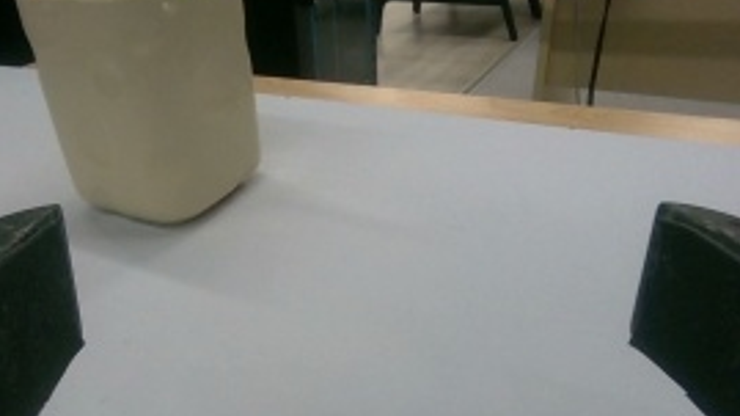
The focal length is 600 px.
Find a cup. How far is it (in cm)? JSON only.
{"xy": [144, 89], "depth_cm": 25.1}
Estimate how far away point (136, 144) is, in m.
0.267
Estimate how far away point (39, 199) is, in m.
0.335
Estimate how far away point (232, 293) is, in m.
0.245
